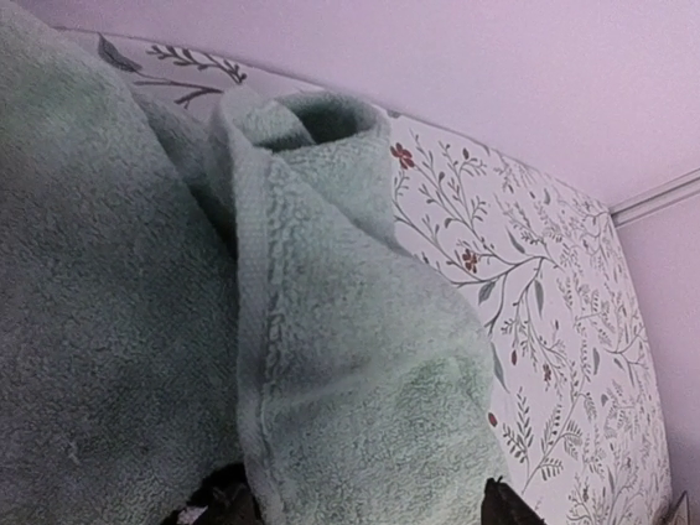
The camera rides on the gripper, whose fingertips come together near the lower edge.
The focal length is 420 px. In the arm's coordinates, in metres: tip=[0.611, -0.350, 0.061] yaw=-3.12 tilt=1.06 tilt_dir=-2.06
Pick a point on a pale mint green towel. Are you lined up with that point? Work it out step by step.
Pale mint green towel: pixel (119, 383)
Spot straight below the gripper: (324, 499)
Gap right in the image ≈ -0.055 m
Gap up in the image ≈ 0.027 m
Image right, in the arm's axes = (cos(yaw), sin(yaw)) = (cos(-3.12), sin(-3.12)) = (-1.000, -0.022)
Image up, in the arm's axes = (-sin(yaw), cos(yaw)) = (0.022, -1.000)
Move = gap right · image right + gap up · image up = -0.055 · (-1.000, -0.022) + 0.027 · (0.022, -1.000) = (0.056, -0.026) m
Target = tip + move = (0.611, -0.350) + (0.056, -0.026) = (0.667, -0.376) m
Distance to move = √(0.056² + (-0.026)²) = 0.062 m
Lined up (within 0.02 m)? 0.062 ≥ 0.02, so no
